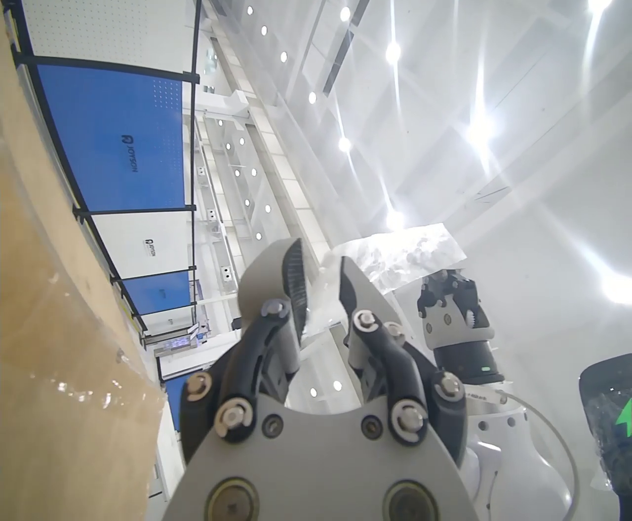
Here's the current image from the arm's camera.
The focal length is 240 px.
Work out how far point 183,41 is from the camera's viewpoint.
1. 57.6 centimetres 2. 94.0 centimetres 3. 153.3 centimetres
3. 153.3 centimetres
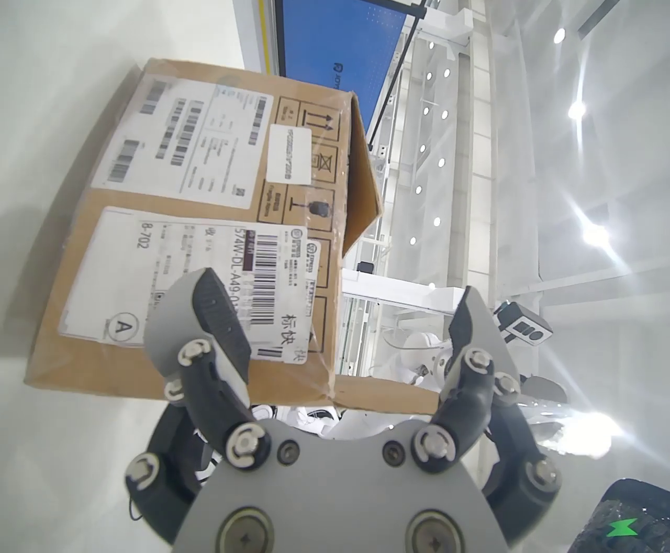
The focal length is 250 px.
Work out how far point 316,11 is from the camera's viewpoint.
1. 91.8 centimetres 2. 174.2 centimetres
2. 174.2 centimetres
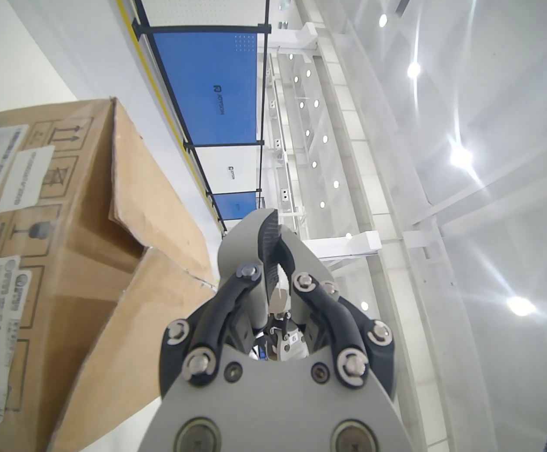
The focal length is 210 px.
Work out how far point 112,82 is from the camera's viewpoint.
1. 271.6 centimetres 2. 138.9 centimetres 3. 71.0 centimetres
2. 138.9 centimetres
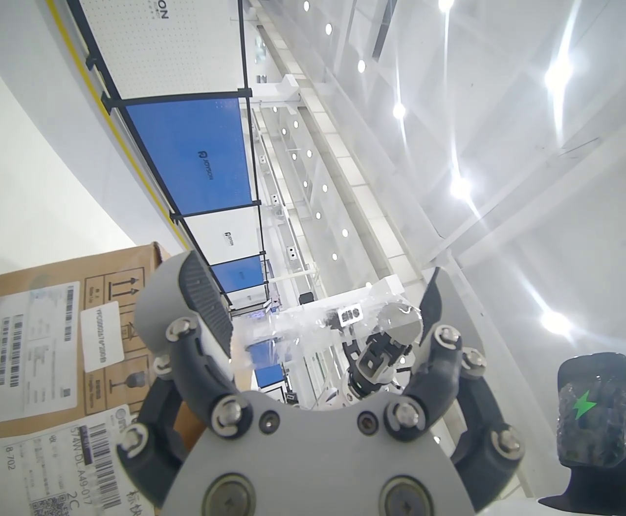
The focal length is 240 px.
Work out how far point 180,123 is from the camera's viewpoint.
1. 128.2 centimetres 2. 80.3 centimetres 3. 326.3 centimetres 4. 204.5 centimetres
4. 204.5 centimetres
